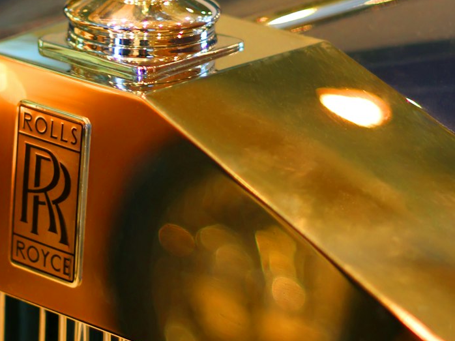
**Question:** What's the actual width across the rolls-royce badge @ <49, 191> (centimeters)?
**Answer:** Around 2.1 cm across.

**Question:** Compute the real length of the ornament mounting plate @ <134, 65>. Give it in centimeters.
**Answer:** 6.2 cm.

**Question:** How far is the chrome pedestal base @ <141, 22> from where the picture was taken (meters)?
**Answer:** 0.567 m from the camera.

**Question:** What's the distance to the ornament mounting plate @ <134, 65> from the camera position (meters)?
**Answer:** The camera is 0.558 m from the ornament mounting plate @ <134, 65>.

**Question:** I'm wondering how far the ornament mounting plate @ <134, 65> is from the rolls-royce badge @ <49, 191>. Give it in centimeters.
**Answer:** The distance is about 4.6 cm.

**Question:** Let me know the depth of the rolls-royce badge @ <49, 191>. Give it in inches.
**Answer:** Somewhere near 21.9 in.

